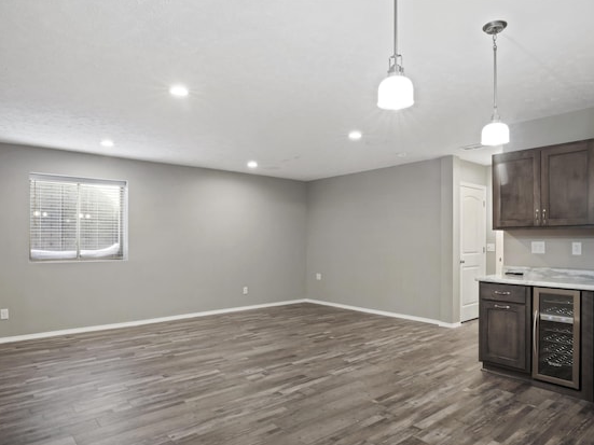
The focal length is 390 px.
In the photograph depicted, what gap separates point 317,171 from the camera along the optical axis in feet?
23.7

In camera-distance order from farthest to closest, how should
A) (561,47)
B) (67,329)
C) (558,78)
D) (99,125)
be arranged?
1. (67,329)
2. (99,125)
3. (558,78)
4. (561,47)

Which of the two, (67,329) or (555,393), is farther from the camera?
(67,329)

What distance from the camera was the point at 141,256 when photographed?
20.3ft

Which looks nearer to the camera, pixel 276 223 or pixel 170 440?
pixel 170 440

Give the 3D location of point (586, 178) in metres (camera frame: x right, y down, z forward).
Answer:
(2.57, -0.39, 3.40)

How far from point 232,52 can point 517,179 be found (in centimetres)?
303

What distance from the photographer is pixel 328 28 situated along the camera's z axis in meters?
2.33

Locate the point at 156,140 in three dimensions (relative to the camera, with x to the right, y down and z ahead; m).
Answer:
(-1.75, -1.03, 4.99)

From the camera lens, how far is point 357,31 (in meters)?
2.36

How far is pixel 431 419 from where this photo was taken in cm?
282

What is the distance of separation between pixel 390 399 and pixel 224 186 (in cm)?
494

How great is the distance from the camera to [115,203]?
6.13 m

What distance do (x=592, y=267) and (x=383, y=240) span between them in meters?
3.40

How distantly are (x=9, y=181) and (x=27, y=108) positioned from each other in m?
1.92

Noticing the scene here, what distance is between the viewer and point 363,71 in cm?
291

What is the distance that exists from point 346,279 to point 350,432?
15.8ft

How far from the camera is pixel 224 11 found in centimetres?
217

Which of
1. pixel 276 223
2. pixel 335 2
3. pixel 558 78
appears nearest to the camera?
pixel 335 2

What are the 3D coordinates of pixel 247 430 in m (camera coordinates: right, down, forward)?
(-0.34, 1.44, 2.71)

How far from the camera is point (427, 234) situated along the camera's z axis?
6096mm

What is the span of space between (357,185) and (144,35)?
5.27 meters

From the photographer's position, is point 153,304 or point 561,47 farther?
point 153,304
